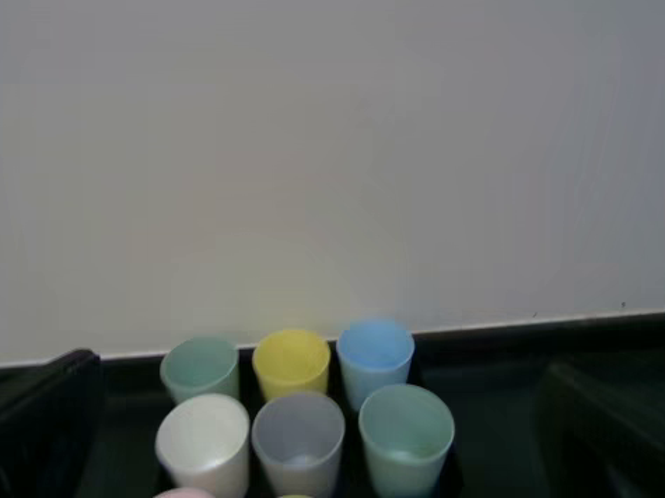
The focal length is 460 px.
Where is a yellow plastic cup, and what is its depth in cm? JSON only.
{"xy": [291, 358], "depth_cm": 48.2}
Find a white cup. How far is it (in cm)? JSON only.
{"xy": [203, 428], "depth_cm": 40.3}
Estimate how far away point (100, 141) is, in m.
0.421
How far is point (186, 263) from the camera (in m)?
0.479
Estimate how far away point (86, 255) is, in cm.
47.1
